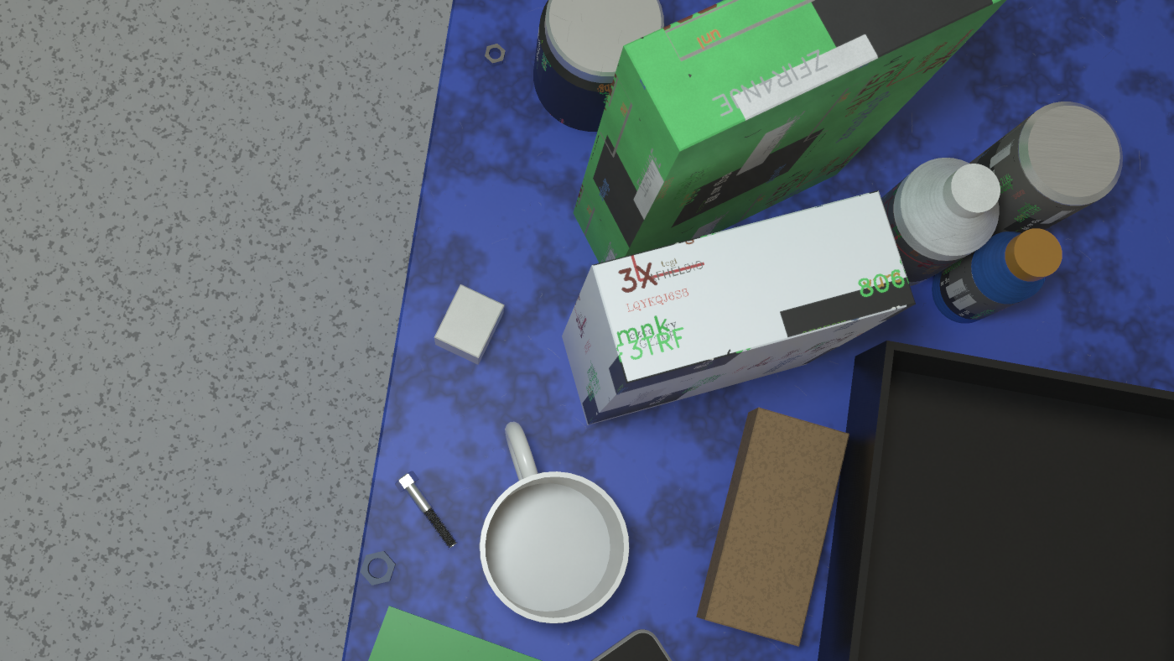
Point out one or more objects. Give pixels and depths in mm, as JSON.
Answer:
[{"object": "bottle", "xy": [942, 215], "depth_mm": 740}, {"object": "nut", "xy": [496, 49], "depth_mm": 844}]

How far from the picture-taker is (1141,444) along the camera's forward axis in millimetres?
839

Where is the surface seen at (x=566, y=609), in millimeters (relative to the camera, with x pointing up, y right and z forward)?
(-176, -13, 773)

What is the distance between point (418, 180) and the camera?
1.467 meters

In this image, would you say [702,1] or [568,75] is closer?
[568,75]

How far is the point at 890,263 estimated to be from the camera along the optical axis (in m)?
0.625

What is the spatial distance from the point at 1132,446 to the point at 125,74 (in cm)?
117.4

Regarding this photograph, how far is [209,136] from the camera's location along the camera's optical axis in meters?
1.453

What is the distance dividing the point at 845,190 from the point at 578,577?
12.74 inches

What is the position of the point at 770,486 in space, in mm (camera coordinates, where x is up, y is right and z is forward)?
(-99, 117, 781)

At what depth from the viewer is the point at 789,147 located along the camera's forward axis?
66.9cm

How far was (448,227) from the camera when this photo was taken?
82.4cm

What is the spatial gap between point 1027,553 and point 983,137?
11.44 inches

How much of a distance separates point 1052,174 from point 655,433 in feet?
0.968

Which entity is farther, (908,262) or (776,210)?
(776,210)

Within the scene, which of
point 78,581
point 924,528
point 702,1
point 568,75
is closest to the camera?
point 568,75

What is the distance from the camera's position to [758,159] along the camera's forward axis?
0.660 m

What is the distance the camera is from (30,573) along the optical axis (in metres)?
1.349
